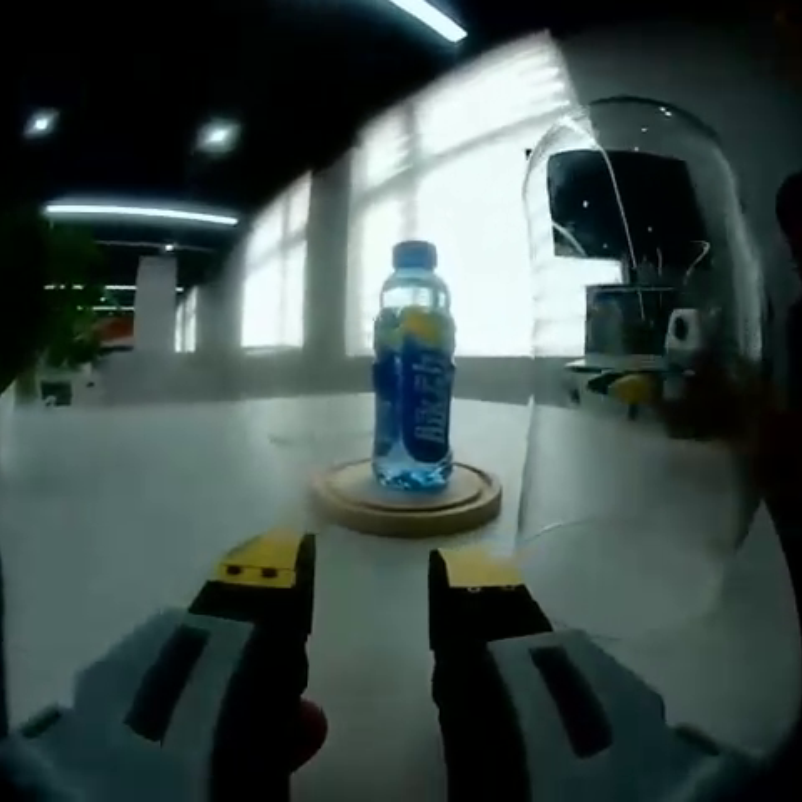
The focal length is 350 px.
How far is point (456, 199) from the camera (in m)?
1.676
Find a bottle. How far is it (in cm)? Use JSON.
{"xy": [413, 368], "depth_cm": 27.2}
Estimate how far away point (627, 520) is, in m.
0.241
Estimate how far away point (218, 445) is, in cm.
53.3
